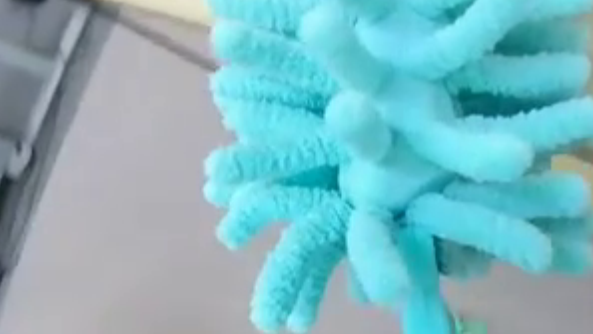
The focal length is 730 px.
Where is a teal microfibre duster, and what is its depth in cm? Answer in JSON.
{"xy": [402, 3], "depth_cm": 12.0}
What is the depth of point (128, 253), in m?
0.661
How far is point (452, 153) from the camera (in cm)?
11.5
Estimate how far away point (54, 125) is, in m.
1.974
